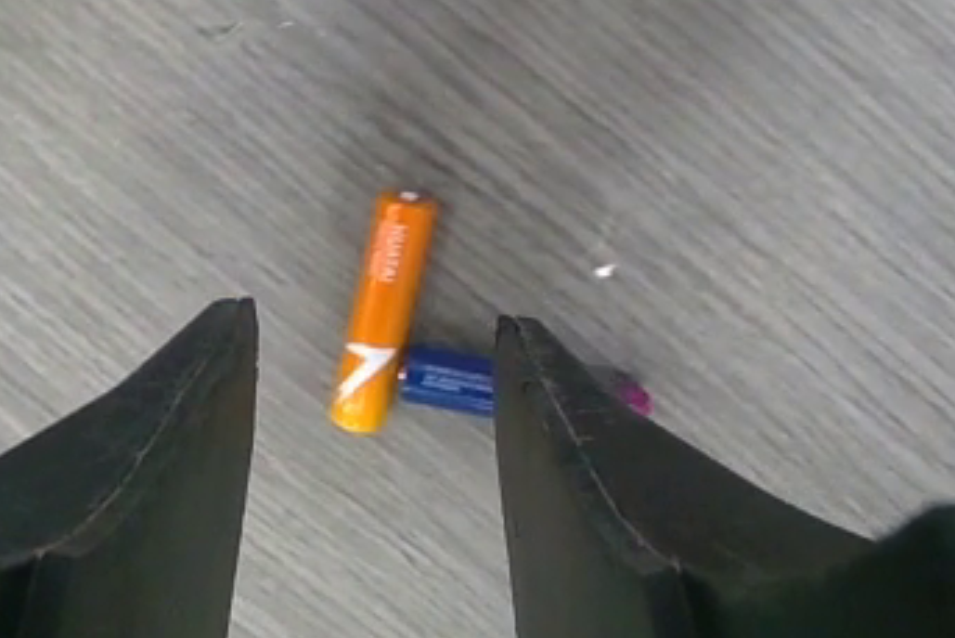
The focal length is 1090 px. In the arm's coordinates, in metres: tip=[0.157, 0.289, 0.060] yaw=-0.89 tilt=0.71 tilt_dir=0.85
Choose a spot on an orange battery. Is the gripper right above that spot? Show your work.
Orange battery: at (402, 232)
Spot straight below the gripper: (405, 270)
Offset right in the picture ≈ -0.001 m
Offset up in the picture ≈ 0.007 m
Picture right, in the arm's axes = (cos(yaw), sin(yaw)) = (cos(-0.89), sin(-0.89)) = (0.629, -0.777)
Picture up, in the arm's axes = (-sin(yaw), cos(yaw)) = (0.777, 0.629)
Move = offset right × picture right + offset up × picture up = -0.001 × (0.629, -0.777) + 0.007 × (0.777, 0.629) = (0.005, 0.005) m
Goal = tip + move = (0.157, 0.289) + (0.005, 0.005) = (0.162, 0.294) m
Distance to move = √(0.005² + 0.005²) = 0.007 m
Lined up (within 0.02 m)? 0.007 < 0.02, so yes
